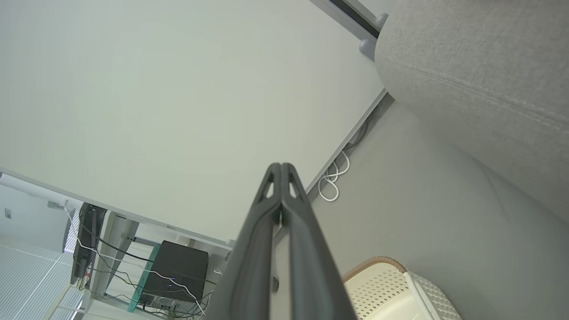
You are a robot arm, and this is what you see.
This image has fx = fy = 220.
Input: Does the point at 500,300 appear closer to the camera than the point at 415,120 in this picture? (Y/N)
Output: Y.
Input: Along the viewing direction, how far away is the point at 123,170 (centimeters)?
Output: ~76.5 cm.
Input: Please report the distance between the lens and the point at 353,91. [centimeters]
Output: ~72.4 cm.
Input: From where the camera is, is the point at 214,257 the more distant one compared to the point at 110,72? (Y/N)
Output: Y.
Input: Where along the depth axis is the point at 438,241, counting from the camera (centimeters)?
Output: ~46.9 cm.
Input: I want to know how far the point at 438,241 is from the point at 214,257. [centimeters]
Output: ~201.6 cm.
